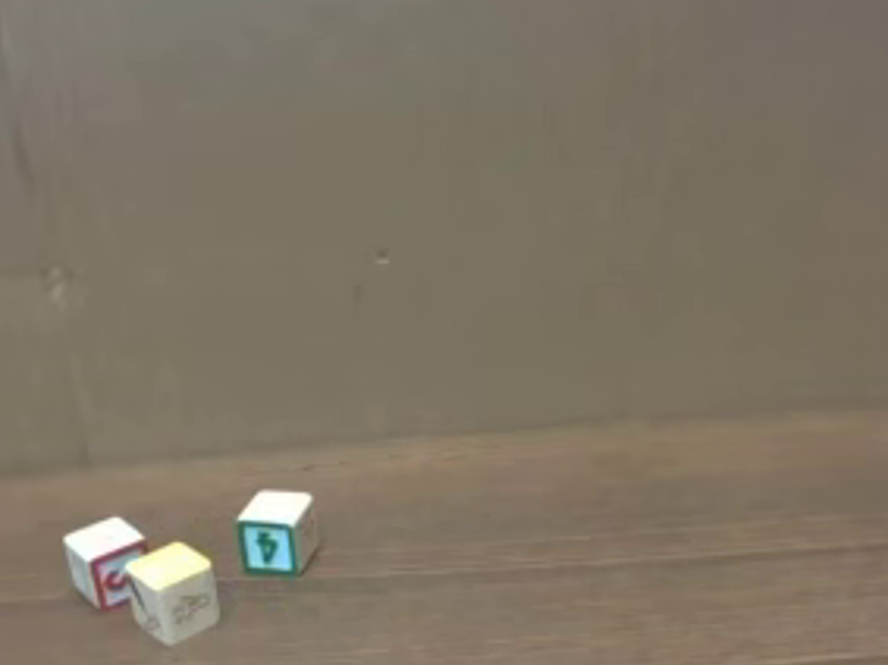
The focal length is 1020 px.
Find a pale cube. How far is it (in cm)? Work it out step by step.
Pixel: (177, 603)
Edges: (154, 552), (193, 631)
Size in pixels = sqrt((193 - 154)^2 + (631 - 552)^2) = 88 px
True size ≈ 3.9 cm
Distance = focal length * true size / size in pixels = 1020 * 3.9 / 88 = 45.2 cm
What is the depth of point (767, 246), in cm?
59.3
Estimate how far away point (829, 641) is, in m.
0.418
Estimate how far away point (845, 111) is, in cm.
56.0
